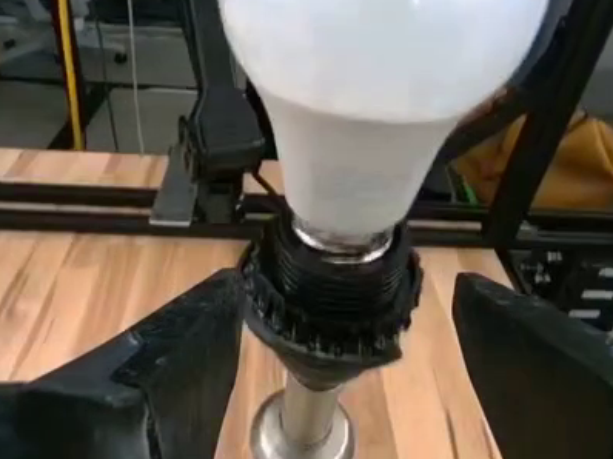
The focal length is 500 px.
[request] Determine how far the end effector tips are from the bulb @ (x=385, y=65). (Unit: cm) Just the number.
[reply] 5.3
